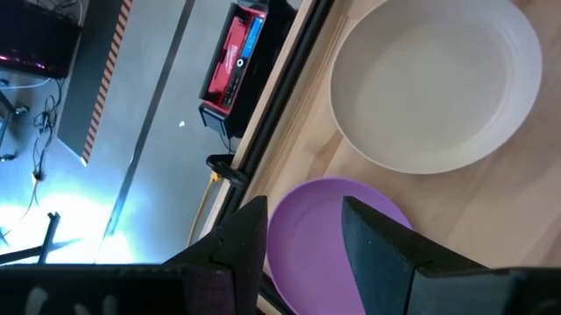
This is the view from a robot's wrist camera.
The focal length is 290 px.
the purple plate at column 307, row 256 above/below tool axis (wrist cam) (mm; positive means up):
-200
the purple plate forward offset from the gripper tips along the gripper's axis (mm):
221
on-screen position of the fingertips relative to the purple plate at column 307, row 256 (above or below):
above
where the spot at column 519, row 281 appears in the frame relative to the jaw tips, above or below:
below
